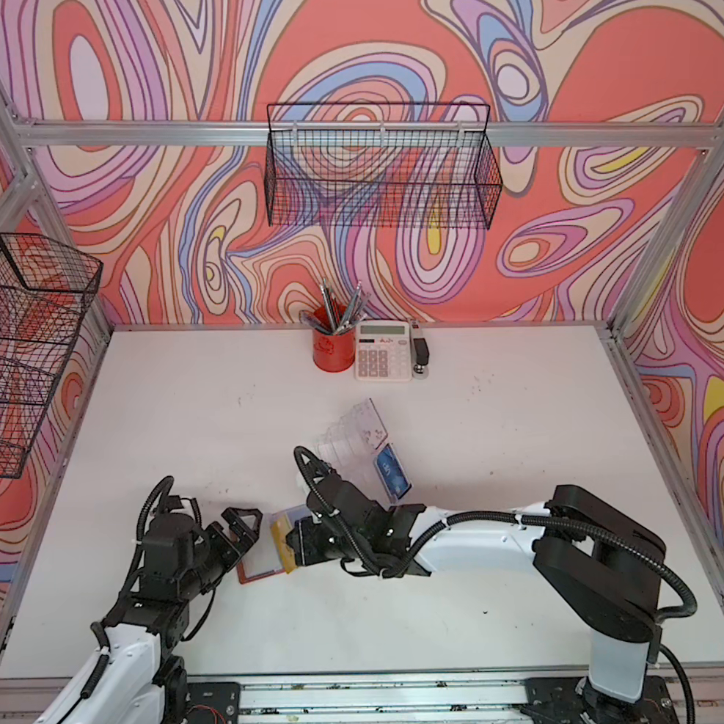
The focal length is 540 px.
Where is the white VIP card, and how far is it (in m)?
(366, 411), 0.968 m
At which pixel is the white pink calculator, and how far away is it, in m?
(383, 349), 1.176 m
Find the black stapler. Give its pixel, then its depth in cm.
(422, 353), 113.1 cm
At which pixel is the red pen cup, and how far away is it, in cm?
(333, 334), 107.7 cm
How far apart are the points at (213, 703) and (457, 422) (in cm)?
63.5
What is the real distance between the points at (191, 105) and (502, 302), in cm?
76.3
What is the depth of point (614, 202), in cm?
105.6
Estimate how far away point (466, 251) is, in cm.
114.7
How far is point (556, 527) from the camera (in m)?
0.523
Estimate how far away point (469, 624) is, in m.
0.827
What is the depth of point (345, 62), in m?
0.870
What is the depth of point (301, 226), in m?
1.096
